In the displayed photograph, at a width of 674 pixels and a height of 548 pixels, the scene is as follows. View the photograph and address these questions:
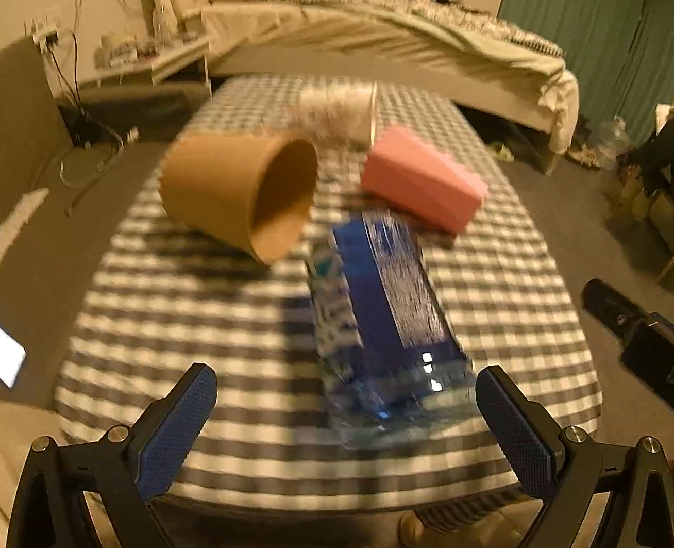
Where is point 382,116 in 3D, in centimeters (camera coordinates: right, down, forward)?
(6.0, -21.5, 39.1)

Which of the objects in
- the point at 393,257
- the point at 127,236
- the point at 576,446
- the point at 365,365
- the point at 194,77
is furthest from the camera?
the point at 194,77

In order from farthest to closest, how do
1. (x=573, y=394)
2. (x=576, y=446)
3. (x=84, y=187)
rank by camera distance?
(x=84, y=187), (x=573, y=394), (x=576, y=446)

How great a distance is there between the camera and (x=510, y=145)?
1.48 metres

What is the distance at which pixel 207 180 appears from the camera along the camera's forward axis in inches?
6.76

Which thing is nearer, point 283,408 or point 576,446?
point 576,446

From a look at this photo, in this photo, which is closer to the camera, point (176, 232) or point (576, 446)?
point (576, 446)

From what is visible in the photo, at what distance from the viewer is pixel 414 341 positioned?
12.1cm

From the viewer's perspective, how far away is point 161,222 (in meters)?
0.23

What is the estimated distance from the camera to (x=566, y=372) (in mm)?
181

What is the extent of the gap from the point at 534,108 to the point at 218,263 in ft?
5.27

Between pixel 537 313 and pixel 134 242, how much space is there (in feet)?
1.06

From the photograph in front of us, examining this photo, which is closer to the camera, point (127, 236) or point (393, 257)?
point (393, 257)

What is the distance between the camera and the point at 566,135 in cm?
118.1

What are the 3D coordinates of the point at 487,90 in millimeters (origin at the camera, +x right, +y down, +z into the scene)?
(681, -839, 1153)

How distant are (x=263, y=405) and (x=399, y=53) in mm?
1428

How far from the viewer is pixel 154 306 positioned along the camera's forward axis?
18.5cm

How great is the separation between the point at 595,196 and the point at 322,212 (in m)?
2.07

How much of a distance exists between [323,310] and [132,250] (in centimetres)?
17.4

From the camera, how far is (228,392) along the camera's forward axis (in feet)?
0.52

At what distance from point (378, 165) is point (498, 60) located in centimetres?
132.4

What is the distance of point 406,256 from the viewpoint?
148mm

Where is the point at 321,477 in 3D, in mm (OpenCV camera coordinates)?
(-9, 102, 136)
